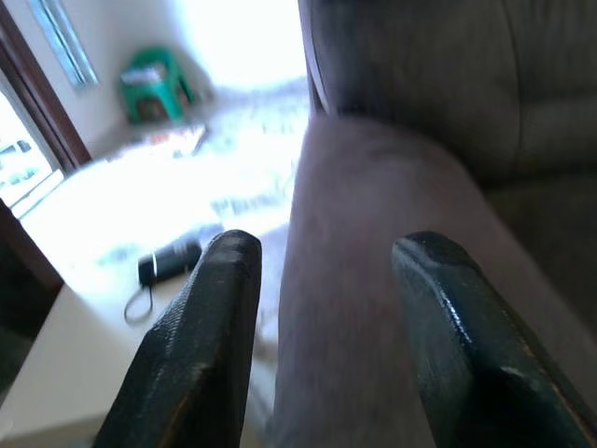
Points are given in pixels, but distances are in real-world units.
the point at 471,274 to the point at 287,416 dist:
8.7 inches
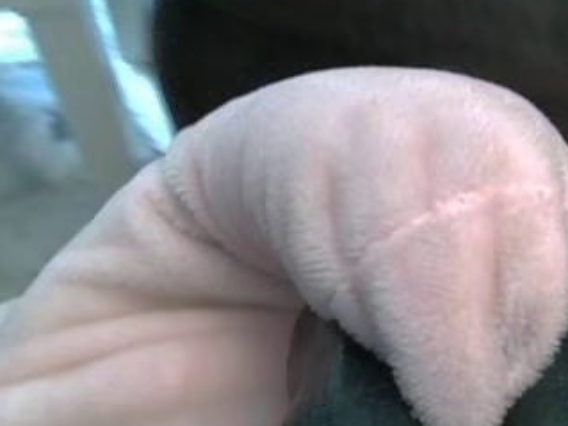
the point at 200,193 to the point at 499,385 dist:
2.5 inches
